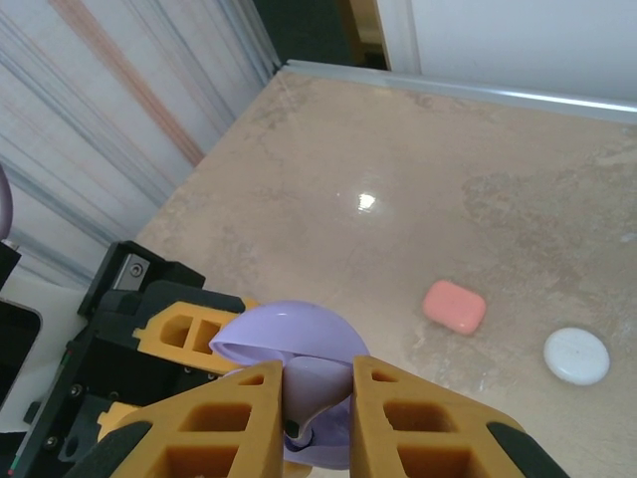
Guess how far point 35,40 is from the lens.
About 52.7 centimetres

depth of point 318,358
About 8.9 centimetres

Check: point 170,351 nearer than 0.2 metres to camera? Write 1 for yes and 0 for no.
1

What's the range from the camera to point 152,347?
About 13.2 centimetres

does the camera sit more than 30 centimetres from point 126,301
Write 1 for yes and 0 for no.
0

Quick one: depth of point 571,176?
About 45.6 centimetres

